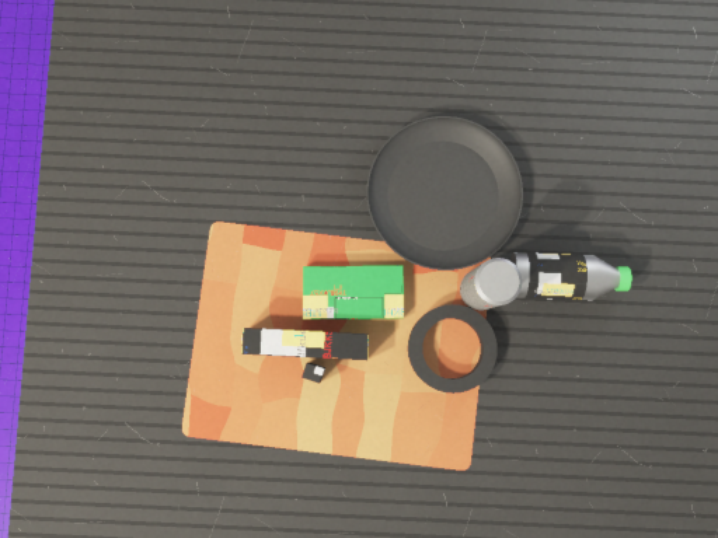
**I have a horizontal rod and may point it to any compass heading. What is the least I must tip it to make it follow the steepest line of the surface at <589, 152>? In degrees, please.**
0

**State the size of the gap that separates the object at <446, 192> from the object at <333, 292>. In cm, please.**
0.8

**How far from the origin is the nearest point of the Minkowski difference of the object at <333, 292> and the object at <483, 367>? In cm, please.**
1.6

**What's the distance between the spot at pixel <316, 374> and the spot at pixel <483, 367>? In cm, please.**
20.7

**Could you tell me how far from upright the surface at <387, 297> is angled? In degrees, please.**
90

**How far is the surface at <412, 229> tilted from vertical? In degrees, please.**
90

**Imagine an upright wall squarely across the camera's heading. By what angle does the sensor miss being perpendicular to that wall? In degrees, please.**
6

